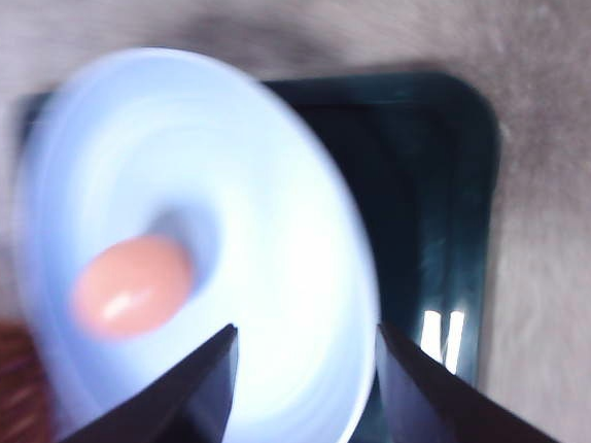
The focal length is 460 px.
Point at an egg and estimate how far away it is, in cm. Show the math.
Position in the image: (138, 281)
Edge pixels: (114, 244), (149, 330)
Span in pixels = √((149 - 114)² + (330 - 244)²) = 93 px
Real span ≈ 4.1 cm
Depth = focal length × real span / span in pixels = 460 × 4.1 / 93 = 20.3 cm
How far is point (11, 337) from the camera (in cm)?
30.6
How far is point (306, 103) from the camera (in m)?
0.178
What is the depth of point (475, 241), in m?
0.158
